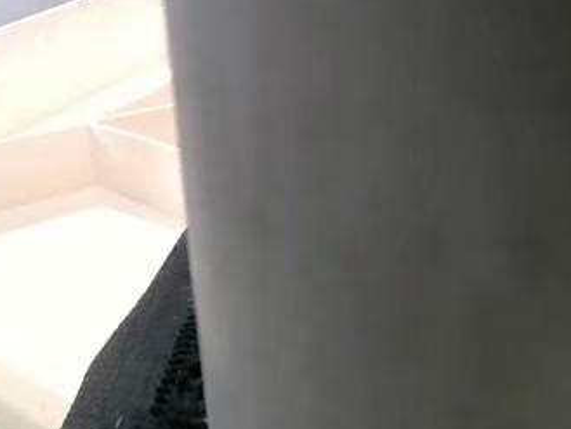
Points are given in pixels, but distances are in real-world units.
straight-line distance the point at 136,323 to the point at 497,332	3.5 cm
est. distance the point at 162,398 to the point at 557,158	4.0 cm
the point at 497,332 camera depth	5.2 cm
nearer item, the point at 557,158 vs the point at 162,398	The point at 557,158
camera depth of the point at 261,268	5.5 cm
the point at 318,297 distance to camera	5.4 cm
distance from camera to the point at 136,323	7.1 cm
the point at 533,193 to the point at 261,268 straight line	2.1 cm
